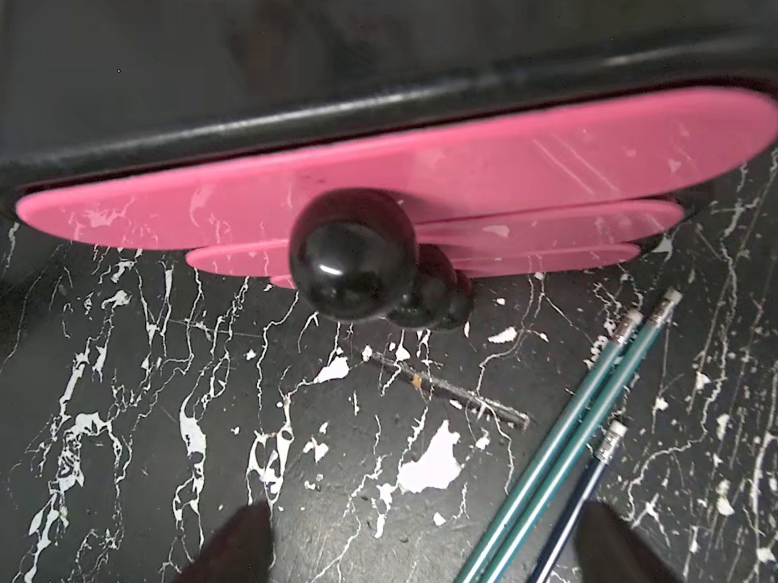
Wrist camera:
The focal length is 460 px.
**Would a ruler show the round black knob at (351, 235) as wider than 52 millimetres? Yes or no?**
no

